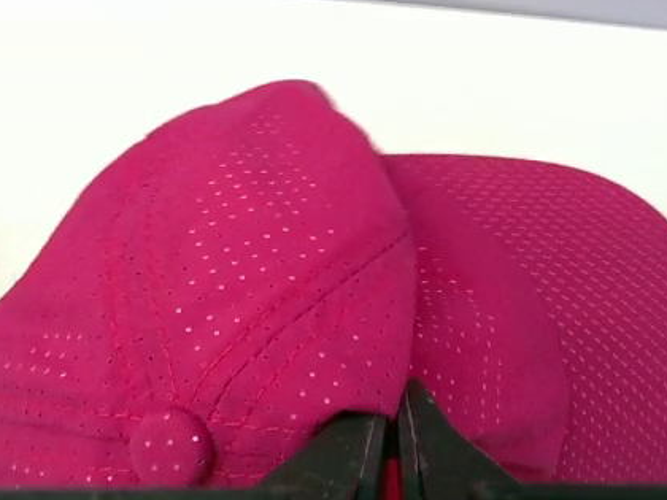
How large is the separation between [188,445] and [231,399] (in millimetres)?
11

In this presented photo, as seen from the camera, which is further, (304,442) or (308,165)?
(308,165)

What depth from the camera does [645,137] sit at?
0.489 metres

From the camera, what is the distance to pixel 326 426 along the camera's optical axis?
0.353 ft

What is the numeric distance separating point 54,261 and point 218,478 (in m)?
0.070

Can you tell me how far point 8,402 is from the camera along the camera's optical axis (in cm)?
13.1

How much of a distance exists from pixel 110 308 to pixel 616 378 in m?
0.136

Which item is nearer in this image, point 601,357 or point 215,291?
point 215,291

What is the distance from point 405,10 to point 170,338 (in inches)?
19.38

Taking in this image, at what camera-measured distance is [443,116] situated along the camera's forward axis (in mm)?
505

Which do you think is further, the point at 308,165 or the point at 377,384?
the point at 308,165

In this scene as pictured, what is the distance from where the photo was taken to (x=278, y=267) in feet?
0.415

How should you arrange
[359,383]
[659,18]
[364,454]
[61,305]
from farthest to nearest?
[659,18]
[61,305]
[359,383]
[364,454]

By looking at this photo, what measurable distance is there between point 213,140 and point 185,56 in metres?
0.411

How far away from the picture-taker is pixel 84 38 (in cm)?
55.0

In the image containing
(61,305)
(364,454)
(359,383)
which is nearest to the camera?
(364,454)

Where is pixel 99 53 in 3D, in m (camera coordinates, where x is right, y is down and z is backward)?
(-0.190, -0.160, -0.543)

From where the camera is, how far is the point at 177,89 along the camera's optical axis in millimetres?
525

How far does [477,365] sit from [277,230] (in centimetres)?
5.8

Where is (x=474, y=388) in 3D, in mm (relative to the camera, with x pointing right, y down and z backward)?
(33, 33, -143)

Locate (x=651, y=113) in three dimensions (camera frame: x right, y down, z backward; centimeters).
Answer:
(26.1, -11.3, -49.8)

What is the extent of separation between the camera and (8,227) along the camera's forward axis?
480mm

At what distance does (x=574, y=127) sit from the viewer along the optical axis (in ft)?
1.626
